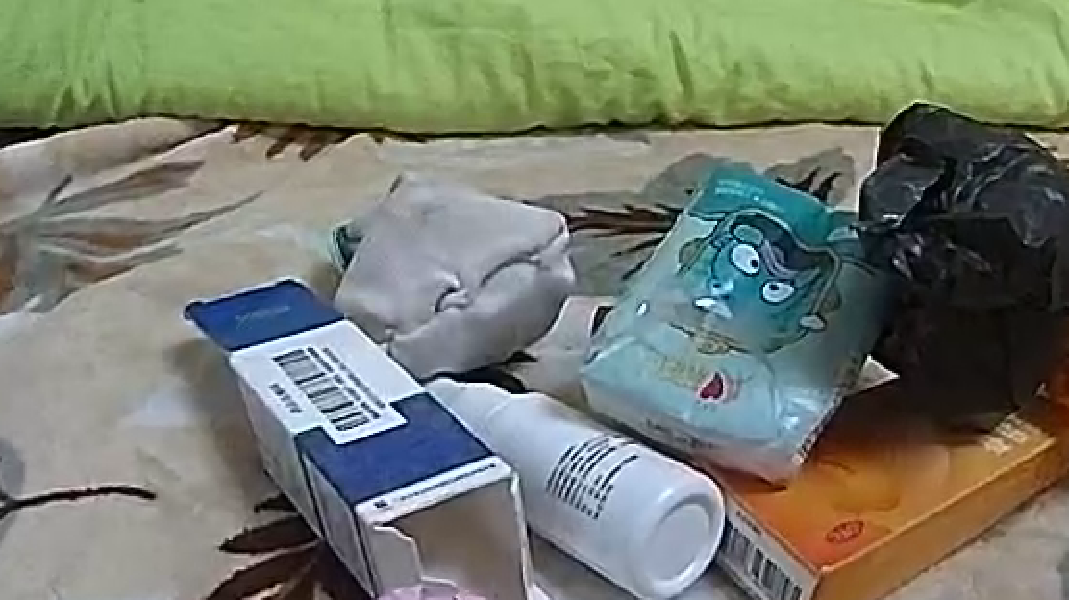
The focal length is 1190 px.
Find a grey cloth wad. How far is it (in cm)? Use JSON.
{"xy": [458, 279], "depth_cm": 29.3}
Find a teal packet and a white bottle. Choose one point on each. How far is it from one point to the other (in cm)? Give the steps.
Teal packet: pixel (735, 320), depth ~ 25.4 cm
White bottle: pixel (600, 489), depth ~ 24.7 cm
Difference in the image plane ~ 4.8 cm
Depth difference = 25.4 - 24.7 = 0.7 cm
Total distance = sqrt(difference in the image plane**2 + depth difference**2) = sqrt(4.8**2 + 0.7**2) = 4.9 cm
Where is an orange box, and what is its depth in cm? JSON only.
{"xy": [902, 506], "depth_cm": 24.3}
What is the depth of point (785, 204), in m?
0.274
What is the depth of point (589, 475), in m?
0.250
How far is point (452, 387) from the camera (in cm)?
30.2
